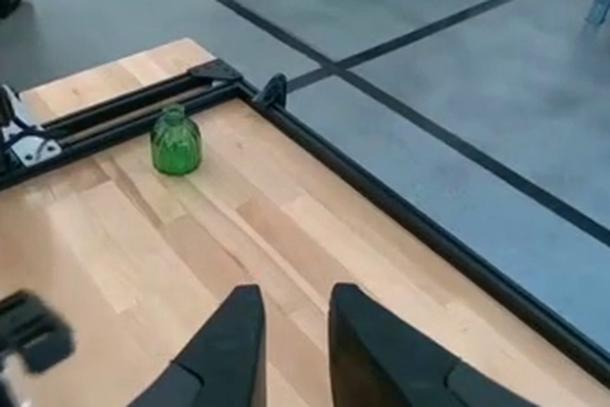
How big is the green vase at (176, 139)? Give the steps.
Physical size ~ 8.4 cm
Endpoints: (176, 106), (176, 173)
Size in the image = 173 - 106 = 67 px
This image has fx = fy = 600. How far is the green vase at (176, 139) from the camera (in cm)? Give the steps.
Distance from the camera = focal length * physical size / size in the image = 600 * 8.4 / 67 = 75.2 cm
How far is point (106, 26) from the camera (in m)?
2.881
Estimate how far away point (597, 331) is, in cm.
163.8
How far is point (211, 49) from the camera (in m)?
2.733
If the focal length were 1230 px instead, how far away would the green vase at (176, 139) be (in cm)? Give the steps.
Distance from the camera = focal length * physical size / size in the image = 1230 * 8.4 / 67 = 154.2 cm
